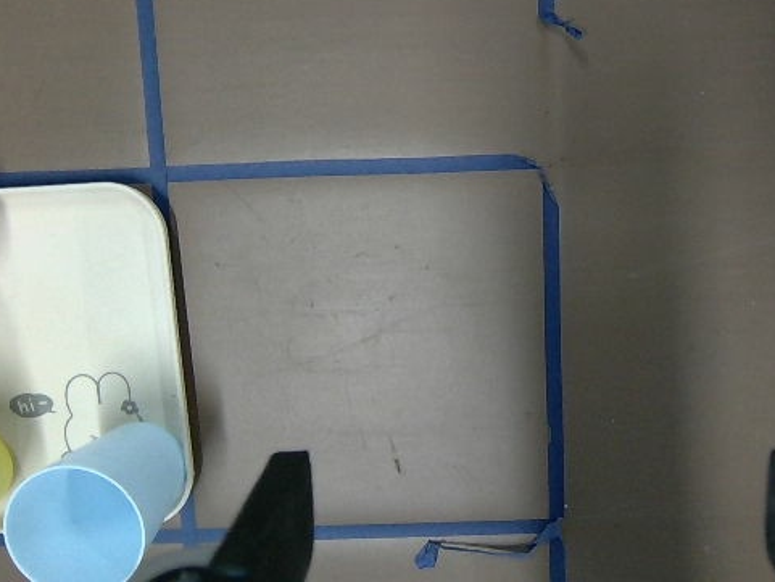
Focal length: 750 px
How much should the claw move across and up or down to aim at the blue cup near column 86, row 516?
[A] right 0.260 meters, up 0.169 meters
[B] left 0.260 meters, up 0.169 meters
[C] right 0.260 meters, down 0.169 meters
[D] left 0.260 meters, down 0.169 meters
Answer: [D] left 0.260 meters, down 0.169 meters
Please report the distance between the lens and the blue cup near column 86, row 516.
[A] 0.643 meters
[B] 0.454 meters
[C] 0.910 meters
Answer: [B] 0.454 meters
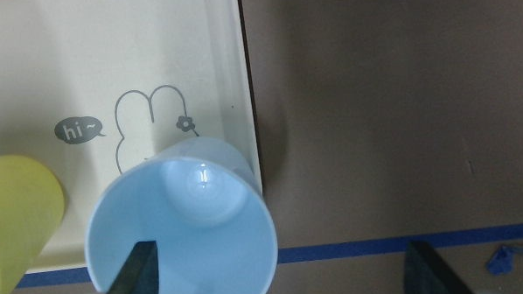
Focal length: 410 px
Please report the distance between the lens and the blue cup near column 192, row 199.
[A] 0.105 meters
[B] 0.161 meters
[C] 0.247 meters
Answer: [C] 0.247 meters
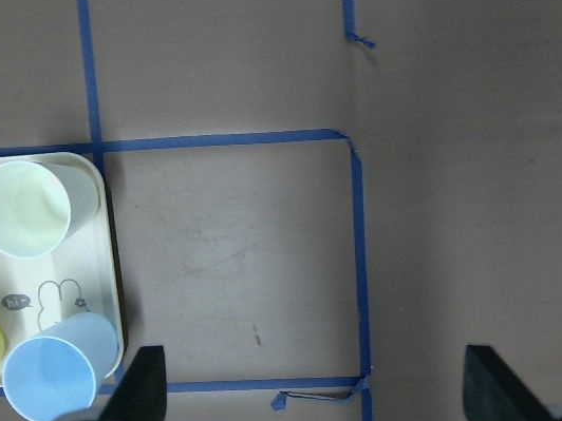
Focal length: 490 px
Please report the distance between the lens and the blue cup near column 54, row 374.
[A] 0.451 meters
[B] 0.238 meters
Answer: [A] 0.451 meters
